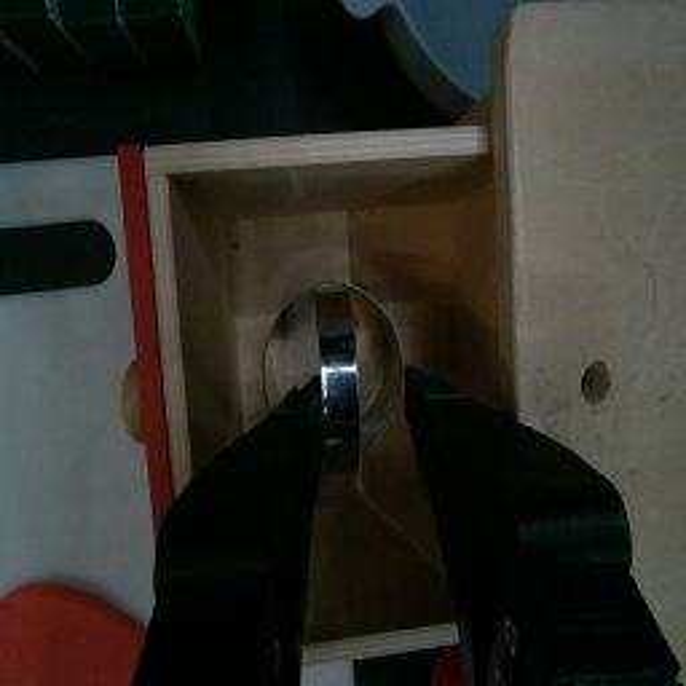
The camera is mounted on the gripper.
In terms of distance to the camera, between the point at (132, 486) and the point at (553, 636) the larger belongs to the point at (132, 486).
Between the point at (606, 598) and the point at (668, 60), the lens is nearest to the point at (606, 598).
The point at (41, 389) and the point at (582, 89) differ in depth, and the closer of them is the point at (582, 89).
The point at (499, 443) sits 90mm from the camera.
